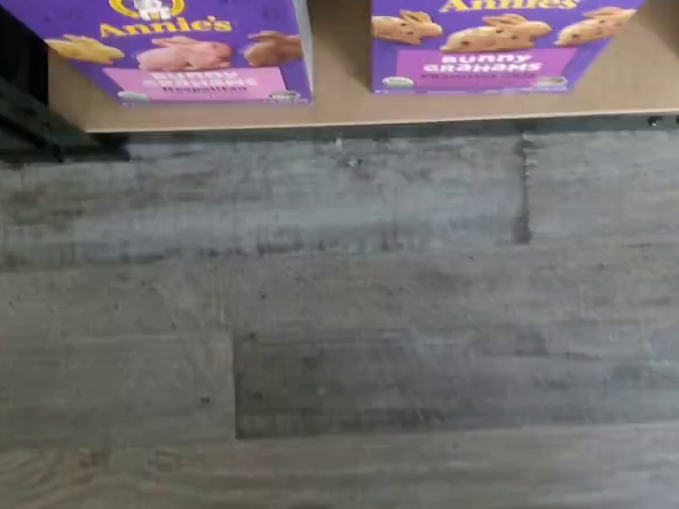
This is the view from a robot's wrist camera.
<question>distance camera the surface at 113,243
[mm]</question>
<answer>The photo places the surface at 113,243 at a depth of 564 millimeters.</answer>
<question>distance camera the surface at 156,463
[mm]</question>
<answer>The photo places the surface at 156,463 at a depth of 543 millimeters.</answer>
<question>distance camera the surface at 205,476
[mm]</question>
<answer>The photo places the surface at 205,476 at a depth of 540 millimeters.</answer>
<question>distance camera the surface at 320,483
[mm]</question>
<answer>The photo places the surface at 320,483 at a depth of 534 millimeters.</answer>
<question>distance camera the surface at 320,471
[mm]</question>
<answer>The photo places the surface at 320,471 at a depth of 535 millimeters.</answer>
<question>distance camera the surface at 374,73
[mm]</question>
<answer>The photo places the surface at 374,73 at a depth of 453 millimeters.</answer>
